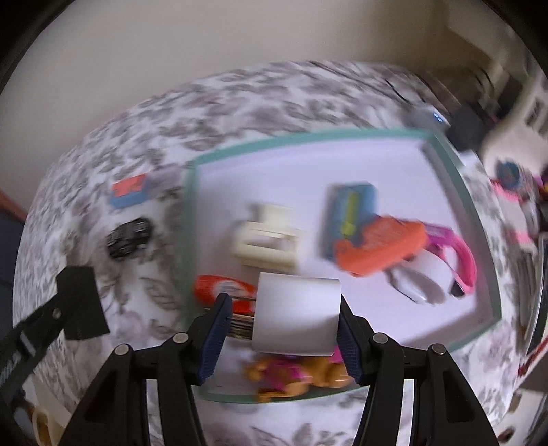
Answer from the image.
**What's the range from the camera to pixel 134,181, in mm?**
About 223mm

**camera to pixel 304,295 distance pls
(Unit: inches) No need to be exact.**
About 4in

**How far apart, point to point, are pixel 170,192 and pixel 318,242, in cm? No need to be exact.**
About 18cm

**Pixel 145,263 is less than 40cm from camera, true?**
Yes

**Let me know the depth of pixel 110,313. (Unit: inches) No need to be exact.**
About 7in

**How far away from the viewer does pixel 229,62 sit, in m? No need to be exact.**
About 0.32m

